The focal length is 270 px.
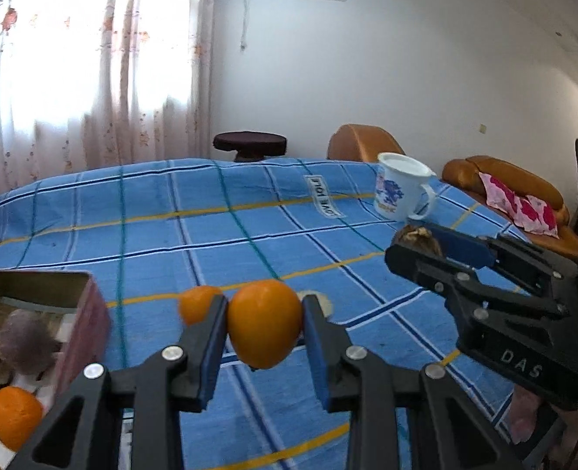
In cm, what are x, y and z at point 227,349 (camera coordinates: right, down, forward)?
(-4.4, 8.5, 18.1)

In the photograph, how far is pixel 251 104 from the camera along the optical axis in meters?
2.292

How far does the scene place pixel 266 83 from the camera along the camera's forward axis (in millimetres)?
2194

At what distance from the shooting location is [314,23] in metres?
1.874

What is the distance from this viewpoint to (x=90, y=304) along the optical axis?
0.146 metres

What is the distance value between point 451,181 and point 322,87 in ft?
4.994

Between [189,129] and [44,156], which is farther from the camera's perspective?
[189,129]

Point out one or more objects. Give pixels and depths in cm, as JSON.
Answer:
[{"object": "open metal tin", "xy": [86, 286], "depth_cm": 15.0}, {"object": "round orange tangerine", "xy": [264, 322], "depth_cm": 10.2}]

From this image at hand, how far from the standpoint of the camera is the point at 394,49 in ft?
6.330

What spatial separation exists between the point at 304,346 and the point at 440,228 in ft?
0.434

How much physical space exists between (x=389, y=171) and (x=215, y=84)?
2391mm

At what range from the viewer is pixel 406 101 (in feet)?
7.084

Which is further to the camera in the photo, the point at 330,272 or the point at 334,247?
the point at 334,247

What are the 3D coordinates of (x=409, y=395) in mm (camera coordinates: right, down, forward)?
(38, 48, 64)

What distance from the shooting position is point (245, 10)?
6.002 ft

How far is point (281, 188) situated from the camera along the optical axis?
1.366 ft

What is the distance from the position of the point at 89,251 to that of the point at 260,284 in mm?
266

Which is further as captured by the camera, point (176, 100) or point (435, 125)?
point (435, 125)
